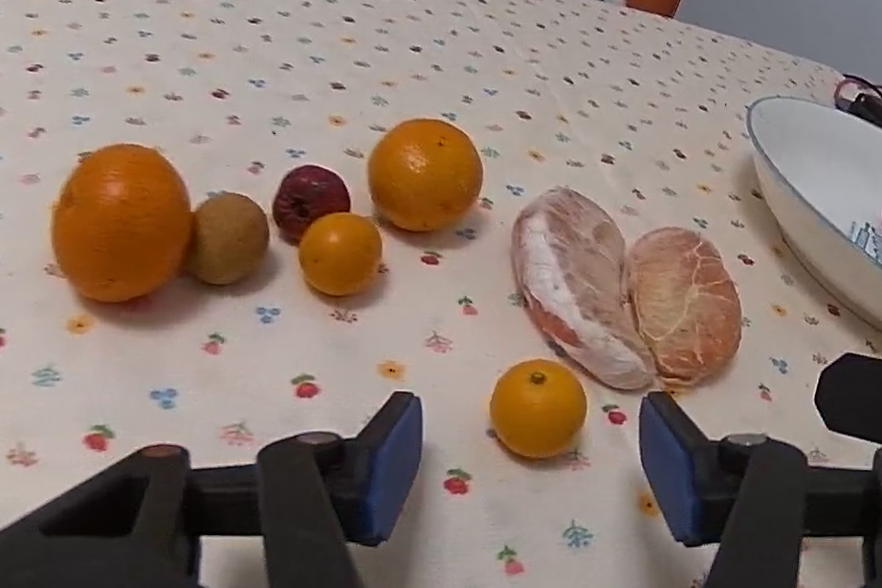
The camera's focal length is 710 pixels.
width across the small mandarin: 2.5 cm
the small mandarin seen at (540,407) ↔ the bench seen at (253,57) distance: 22.8 cm
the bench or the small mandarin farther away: The bench
